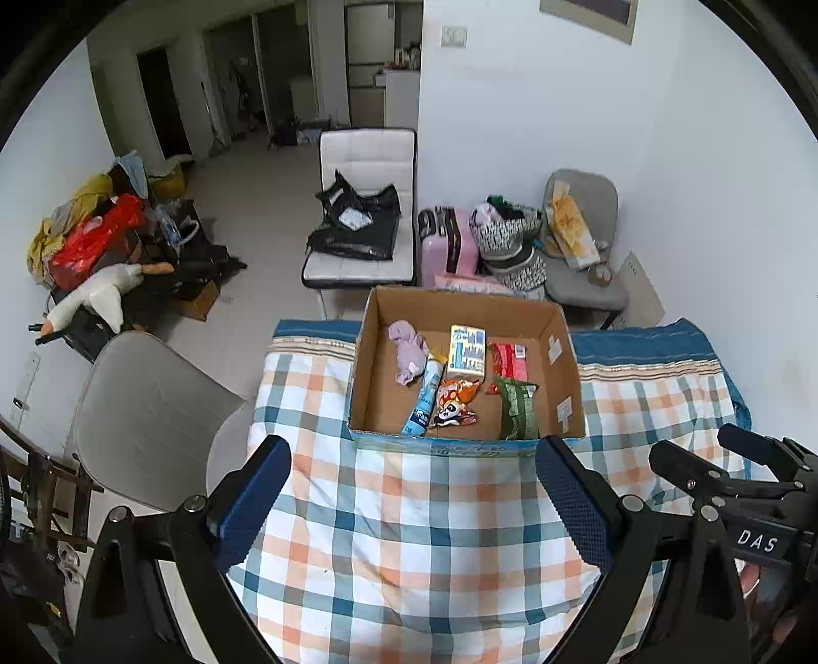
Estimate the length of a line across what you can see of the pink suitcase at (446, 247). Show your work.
True size ~ 21.4 cm
Opposite edges: (421, 248), (476, 246)
Apparent size = sqrt((476 - 421)**2 + (248 - 246)**2) = 55 px
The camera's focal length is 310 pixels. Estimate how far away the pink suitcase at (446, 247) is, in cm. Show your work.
Distance = focal length * true size / apparent size = 310 * 21.4 / 55 = 120.6 cm
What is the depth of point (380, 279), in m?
1.12
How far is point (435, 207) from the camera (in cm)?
126.7
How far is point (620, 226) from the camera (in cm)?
118.0
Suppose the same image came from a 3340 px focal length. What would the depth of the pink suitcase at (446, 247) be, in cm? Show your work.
Distance = focal length * true size / apparent size = 3340 * 21.4 / 55 = 1299.6 cm
